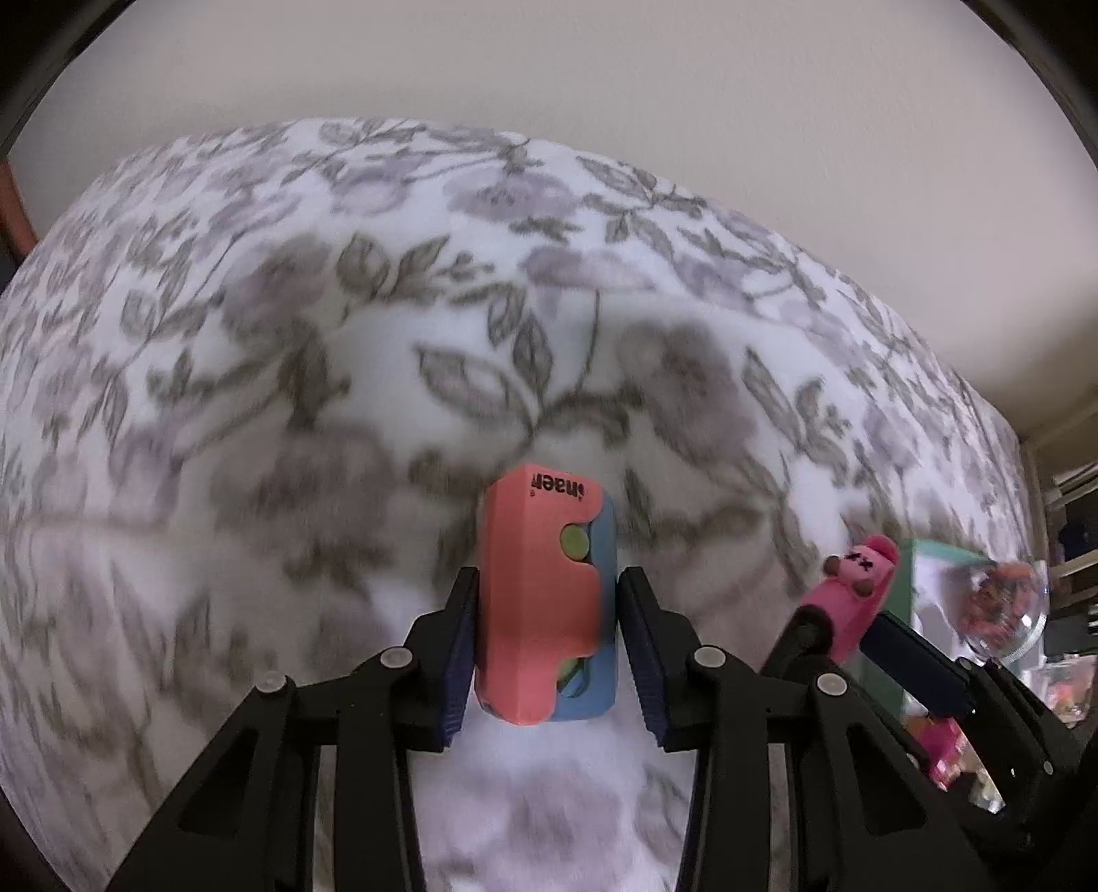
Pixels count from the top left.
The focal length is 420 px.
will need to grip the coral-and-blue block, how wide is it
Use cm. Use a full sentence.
To fit around the coral-and-blue block, the fingers should spread 3.7 centimeters.
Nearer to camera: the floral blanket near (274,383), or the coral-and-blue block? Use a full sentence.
The floral blanket and the coral-and-blue block differ in depth, and the closer of them is the coral-and-blue block.
